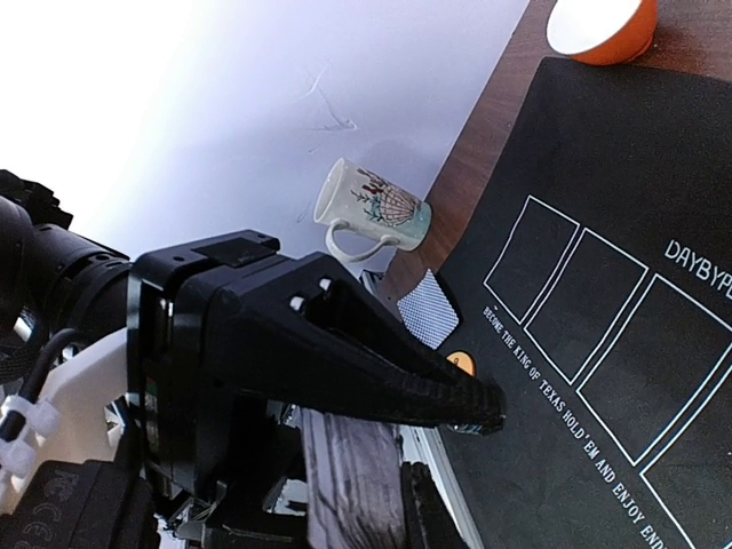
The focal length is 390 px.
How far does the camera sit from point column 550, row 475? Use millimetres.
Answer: About 220 mm from the camera.
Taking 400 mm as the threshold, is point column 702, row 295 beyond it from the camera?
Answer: No
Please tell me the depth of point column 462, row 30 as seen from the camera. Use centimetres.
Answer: About 50.0 cm from the camera.
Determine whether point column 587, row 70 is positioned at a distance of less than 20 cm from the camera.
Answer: No
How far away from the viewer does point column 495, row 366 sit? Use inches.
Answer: The depth is 12.3 in.
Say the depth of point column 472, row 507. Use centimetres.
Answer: 26.9 cm, roughly.
